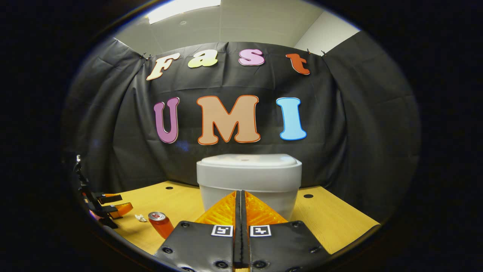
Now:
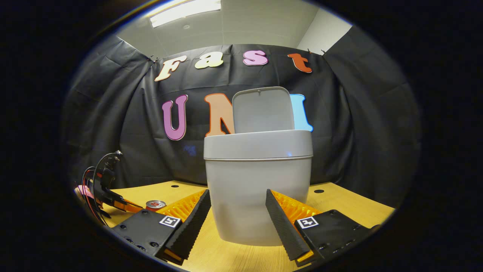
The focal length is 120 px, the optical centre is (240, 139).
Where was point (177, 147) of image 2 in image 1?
[170, 150]
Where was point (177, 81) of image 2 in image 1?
[169, 81]
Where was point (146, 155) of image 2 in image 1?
[139, 157]
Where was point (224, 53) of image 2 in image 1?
[219, 52]
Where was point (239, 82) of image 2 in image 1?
[233, 84]
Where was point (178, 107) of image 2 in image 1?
[170, 109]
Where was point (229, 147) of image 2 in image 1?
[220, 177]
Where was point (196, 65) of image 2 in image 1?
[189, 63]
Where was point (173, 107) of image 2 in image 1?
[165, 109]
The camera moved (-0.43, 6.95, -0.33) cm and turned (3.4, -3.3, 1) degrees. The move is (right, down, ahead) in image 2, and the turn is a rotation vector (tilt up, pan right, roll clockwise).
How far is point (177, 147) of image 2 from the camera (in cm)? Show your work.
Same point in image 1: (170, 150)
Lens distortion: too large to triangulate
Estimated depth: about 71.3 cm
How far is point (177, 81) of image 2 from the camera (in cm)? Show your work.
Same point in image 1: (169, 81)
Lens distortion: too large to triangulate
Estimated depth: about 70.8 cm
